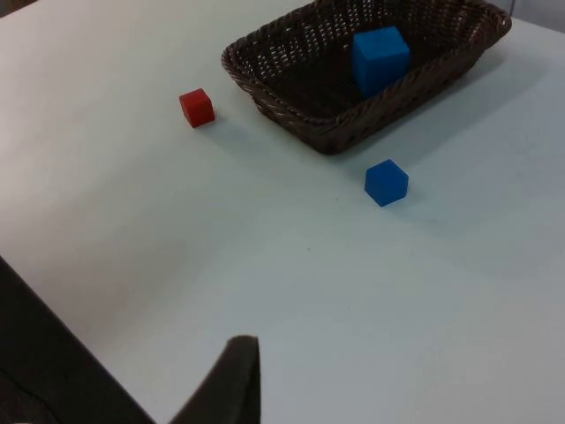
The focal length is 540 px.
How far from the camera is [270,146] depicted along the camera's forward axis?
595 mm

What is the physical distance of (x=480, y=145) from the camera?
0.568m

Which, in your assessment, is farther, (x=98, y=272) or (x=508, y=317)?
(x=98, y=272)

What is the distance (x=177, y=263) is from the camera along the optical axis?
19.55 inches

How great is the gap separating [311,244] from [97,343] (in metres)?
0.203

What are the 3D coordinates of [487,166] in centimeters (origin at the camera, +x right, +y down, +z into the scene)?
(20.8, -6.1, 54.7)

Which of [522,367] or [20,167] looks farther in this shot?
[20,167]

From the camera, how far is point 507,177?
53.4 centimetres

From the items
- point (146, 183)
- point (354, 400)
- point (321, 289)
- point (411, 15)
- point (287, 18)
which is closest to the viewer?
point (354, 400)

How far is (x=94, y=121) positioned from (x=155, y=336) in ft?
1.053

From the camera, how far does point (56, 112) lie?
66.7cm

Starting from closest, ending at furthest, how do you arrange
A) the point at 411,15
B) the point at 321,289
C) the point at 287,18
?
the point at 321,289 → the point at 287,18 → the point at 411,15

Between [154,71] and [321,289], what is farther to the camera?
[154,71]

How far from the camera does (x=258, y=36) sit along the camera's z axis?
0.615 metres

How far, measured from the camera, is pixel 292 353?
427 millimetres

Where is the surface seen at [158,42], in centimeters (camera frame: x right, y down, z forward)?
(-17.2, -25.8, 75.7)

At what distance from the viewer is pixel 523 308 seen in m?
0.438

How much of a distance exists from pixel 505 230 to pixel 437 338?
0.134 m

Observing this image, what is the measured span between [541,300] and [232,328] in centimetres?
25.3

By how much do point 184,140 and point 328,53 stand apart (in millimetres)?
219

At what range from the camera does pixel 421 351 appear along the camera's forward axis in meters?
0.420

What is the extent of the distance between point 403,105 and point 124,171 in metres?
0.308

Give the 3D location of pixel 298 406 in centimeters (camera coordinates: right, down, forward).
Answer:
(1.3, 13.2, 39.9)
